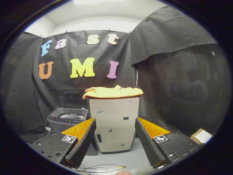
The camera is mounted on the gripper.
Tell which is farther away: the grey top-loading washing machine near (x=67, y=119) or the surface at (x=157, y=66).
surface at (x=157, y=66)
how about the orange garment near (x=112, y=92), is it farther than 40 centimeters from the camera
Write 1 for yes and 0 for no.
1
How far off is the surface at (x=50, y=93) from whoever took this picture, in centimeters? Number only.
91.9
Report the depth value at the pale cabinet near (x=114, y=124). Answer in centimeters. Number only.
54.4
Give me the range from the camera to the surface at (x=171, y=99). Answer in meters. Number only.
0.562
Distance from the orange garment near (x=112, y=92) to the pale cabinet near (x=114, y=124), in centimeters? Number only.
28.3
